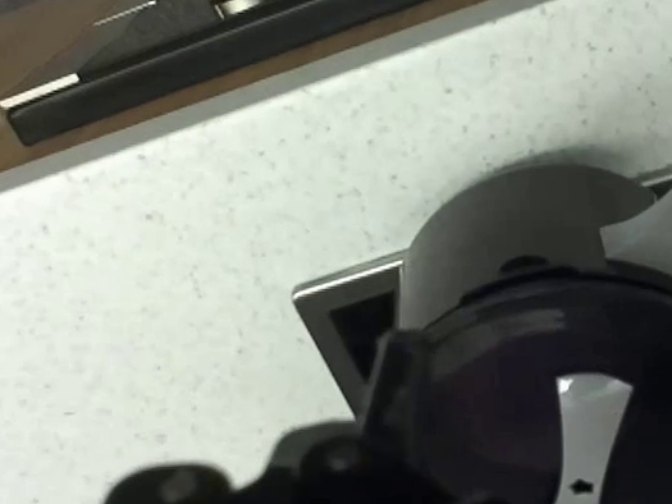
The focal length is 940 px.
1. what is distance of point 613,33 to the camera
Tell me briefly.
In camera coordinates, point 613,33 has a depth of 11.3 in.
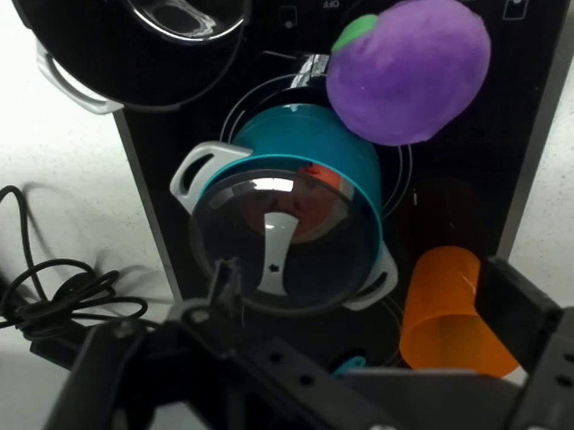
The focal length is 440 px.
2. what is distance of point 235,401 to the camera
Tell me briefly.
In camera coordinates, point 235,401 has a depth of 3.8 in.
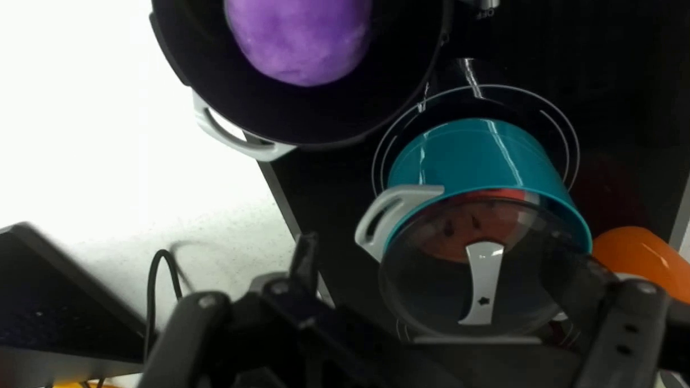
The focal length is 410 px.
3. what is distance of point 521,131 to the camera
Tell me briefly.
In camera coordinates, point 521,131 has a depth of 9.9 in.
